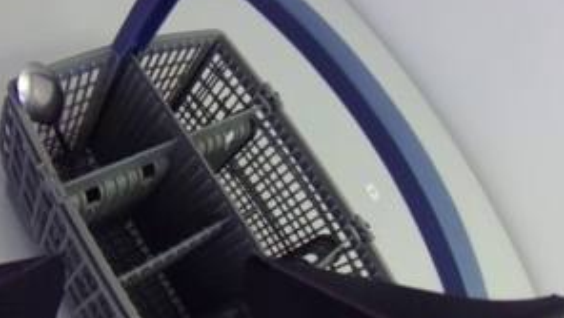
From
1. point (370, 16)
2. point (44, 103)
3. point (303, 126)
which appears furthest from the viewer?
point (370, 16)

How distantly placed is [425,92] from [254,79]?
49.2 cm

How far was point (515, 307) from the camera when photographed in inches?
2.34

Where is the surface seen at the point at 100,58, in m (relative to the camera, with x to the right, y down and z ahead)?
(-0.097, -0.056, 0.215)

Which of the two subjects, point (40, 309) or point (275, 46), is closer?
point (40, 309)

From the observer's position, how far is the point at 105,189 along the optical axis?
0.21 metres

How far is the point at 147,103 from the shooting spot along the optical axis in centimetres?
22.9

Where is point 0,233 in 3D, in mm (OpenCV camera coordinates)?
(-182, 52, 240)

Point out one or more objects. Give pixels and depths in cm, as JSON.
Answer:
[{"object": "metal spoon", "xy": [37, 88], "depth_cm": 17.9}]

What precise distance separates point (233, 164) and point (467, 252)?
0.547 ft

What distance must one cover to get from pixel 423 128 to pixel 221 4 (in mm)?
340

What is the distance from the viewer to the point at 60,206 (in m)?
0.18

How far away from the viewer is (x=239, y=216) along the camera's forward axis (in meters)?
0.23

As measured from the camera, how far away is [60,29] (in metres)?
0.35

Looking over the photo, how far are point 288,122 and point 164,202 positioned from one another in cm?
9.0

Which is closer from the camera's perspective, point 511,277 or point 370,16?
point 511,277

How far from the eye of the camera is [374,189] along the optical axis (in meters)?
0.48

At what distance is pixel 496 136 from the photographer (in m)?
0.63
